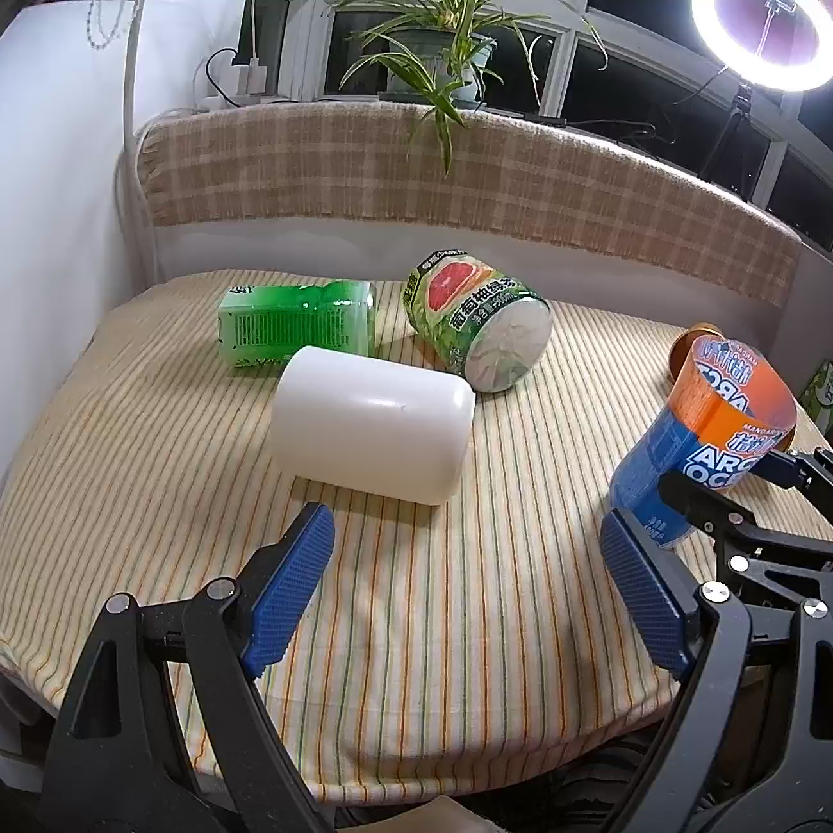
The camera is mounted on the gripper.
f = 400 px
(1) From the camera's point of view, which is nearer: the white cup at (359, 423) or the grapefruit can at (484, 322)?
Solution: white cup
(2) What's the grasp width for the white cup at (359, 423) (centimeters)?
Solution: 6.7
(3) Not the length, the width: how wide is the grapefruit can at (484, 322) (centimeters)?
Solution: 7.3
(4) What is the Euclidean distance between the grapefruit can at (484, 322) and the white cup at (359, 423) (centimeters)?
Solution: 10.9
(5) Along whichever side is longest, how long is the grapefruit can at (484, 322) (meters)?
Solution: 0.120
